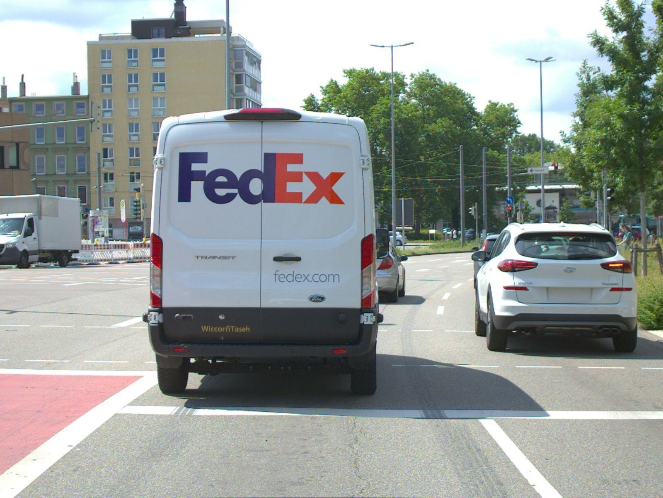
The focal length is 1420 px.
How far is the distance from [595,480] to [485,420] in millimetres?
2669

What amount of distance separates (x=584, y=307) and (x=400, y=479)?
880cm

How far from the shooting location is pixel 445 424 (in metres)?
11.2

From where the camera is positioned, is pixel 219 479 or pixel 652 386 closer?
pixel 219 479

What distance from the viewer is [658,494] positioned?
8.28 metres

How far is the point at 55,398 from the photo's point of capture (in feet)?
41.3

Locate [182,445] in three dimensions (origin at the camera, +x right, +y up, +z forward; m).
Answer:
(-1.07, -1.39, 10.17)

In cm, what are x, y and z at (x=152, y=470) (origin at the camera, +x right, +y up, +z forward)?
(-115, -141, 909)

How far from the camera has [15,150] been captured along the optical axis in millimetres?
72187

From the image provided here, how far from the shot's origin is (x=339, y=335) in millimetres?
11665

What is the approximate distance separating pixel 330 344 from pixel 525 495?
372 cm

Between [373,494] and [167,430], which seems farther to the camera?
[167,430]

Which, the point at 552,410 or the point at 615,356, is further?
the point at 615,356

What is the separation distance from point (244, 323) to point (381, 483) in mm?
3386

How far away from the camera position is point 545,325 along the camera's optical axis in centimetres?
1711

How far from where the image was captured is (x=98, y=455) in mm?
9549

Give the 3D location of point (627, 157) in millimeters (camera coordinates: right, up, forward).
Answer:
(5778, 1782, 27866)

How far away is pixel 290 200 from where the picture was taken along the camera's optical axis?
38.5 ft

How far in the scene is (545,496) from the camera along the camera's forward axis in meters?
8.19

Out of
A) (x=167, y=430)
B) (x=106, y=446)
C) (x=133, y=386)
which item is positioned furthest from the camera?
(x=133, y=386)

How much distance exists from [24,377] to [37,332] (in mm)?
6642

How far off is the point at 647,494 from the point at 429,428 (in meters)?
2.87

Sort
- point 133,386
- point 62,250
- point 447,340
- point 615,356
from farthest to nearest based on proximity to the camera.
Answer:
1. point 62,250
2. point 447,340
3. point 615,356
4. point 133,386
